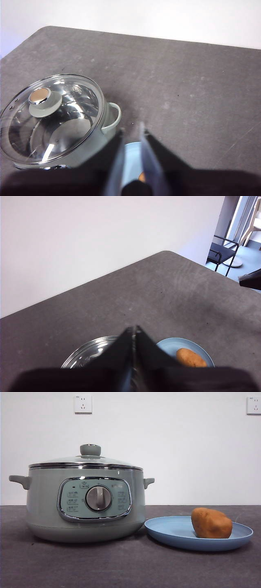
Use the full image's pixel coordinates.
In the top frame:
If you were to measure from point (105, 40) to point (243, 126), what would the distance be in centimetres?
63.2

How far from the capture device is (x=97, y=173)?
5.9 centimetres

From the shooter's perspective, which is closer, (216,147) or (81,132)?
(216,147)

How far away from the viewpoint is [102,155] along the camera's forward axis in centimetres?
8.9

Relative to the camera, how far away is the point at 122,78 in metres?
0.649

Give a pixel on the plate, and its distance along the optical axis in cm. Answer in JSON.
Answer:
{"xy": [132, 157], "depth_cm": 45.6}

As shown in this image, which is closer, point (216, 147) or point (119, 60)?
point (216, 147)

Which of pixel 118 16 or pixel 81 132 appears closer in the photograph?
pixel 81 132

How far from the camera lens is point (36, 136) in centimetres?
48.3

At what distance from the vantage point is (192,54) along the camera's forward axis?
68.4cm

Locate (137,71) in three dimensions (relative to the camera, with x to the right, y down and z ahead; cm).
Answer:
(1.3, -9.3, 66.4)

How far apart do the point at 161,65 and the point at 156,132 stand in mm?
270

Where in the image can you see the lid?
(53,118)

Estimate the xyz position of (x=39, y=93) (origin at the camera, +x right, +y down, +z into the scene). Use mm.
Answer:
(-189, -7, 371)

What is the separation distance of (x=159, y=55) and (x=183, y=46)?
4.25 inches

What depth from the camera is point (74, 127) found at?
518mm

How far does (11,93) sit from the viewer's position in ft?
2.188

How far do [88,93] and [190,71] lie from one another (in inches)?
14.01

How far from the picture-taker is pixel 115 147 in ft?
0.320
